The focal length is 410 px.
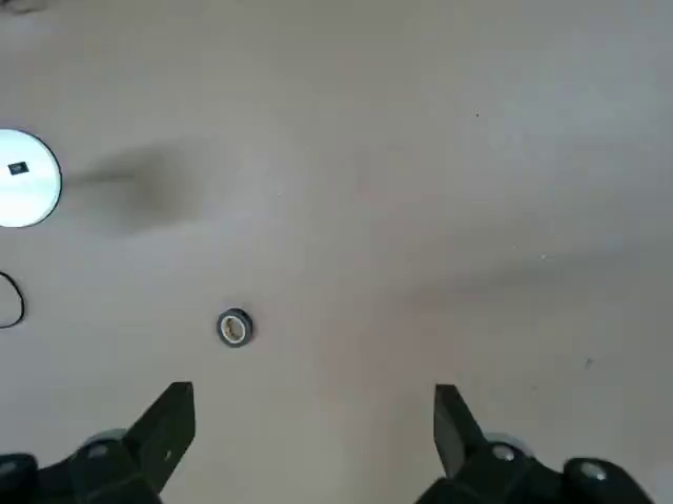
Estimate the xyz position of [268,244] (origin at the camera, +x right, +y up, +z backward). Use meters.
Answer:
(-0.100, 0.020, -0.589)

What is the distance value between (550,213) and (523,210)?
39 mm

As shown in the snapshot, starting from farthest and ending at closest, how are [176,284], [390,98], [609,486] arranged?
1. [176,284]
2. [390,98]
3. [609,486]

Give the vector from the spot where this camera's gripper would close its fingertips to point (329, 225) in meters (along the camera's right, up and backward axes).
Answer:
(-0.004, 0.097, -0.429)

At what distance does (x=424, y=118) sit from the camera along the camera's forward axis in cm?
56.4

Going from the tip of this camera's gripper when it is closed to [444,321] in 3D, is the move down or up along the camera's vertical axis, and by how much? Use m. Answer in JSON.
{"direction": "down", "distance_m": 0.043}

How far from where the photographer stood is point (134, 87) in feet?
1.869

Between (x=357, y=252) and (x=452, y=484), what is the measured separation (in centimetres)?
51.2

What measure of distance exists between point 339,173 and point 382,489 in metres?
0.485

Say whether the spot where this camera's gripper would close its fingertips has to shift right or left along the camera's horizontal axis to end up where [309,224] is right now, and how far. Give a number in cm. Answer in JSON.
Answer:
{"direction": "left", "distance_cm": 3.3}

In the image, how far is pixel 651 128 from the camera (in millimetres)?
558

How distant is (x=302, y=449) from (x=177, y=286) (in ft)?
1.024

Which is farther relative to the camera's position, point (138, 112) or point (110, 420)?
point (110, 420)

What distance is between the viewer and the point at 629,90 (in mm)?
553

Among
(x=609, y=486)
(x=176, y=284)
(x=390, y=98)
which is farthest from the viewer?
(x=176, y=284)

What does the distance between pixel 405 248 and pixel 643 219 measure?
33.8cm

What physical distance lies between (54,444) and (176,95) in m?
0.569

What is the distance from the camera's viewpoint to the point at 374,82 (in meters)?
0.560

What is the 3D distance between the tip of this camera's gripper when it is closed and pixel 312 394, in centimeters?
48.1

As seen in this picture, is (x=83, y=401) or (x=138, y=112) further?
(x=83, y=401)

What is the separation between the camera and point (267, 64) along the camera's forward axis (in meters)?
0.561

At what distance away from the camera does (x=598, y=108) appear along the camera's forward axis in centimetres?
55.7

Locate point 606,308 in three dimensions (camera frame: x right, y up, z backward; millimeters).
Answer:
(388, -73, -587)

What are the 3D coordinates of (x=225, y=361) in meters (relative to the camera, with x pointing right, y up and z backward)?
(-0.169, -0.155, -0.608)

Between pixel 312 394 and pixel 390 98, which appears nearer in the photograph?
pixel 390 98

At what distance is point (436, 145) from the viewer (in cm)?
56.8

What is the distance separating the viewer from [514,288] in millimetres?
588
